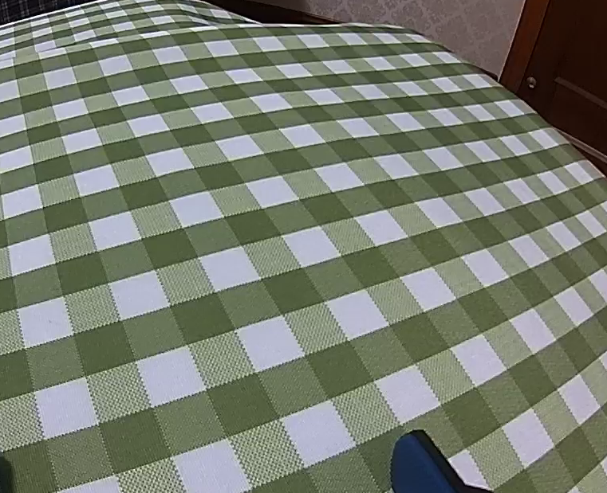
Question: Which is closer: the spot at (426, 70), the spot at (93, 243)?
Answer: The spot at (93, 243)

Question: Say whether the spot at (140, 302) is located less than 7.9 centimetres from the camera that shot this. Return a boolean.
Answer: False

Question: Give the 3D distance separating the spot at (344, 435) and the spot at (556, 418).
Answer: 7.1 centimetres

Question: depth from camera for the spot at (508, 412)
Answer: 13.0 centimetres

